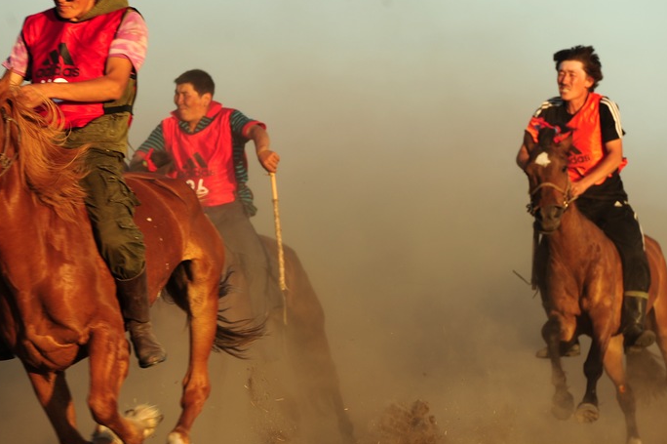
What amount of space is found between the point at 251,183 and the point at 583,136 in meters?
23.3

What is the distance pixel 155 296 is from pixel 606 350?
307 inches

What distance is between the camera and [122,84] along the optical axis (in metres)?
15.3

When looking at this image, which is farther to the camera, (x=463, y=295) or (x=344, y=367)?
(x=463, y=295)

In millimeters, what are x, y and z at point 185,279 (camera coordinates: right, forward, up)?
(-1060, 17856, -413)

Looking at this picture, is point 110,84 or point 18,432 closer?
point 110,84

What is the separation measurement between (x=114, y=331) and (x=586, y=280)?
27.9ft

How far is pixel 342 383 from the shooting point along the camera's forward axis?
93.2 feet

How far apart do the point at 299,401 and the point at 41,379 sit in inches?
409

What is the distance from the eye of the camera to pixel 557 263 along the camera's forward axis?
74.4 feet

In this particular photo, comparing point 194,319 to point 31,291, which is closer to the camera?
point 31,291

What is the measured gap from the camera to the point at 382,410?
1032 inches

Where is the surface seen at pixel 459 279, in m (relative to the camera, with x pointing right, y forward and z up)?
(2.05, 40.38, -0.93)

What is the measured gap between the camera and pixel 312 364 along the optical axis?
1027 inches

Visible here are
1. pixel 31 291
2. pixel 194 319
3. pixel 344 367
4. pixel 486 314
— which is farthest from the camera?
pixel 486 314

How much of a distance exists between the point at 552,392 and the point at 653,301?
229 centimetres

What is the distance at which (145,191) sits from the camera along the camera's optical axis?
55.7ft

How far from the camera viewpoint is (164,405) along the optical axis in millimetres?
25469

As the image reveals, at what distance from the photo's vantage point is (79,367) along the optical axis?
2791 centimetres

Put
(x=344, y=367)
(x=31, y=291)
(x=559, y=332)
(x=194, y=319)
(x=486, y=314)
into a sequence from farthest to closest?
(x=486, y=314), (x=344, y=367), (x=559, y=332), (x=194, y=319), (x=31, y=291)

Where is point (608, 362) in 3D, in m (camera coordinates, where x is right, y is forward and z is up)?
(2.69, 24.31, -1.37)

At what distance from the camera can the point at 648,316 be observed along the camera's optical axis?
85.2 feet

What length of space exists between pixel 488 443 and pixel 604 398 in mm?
8857
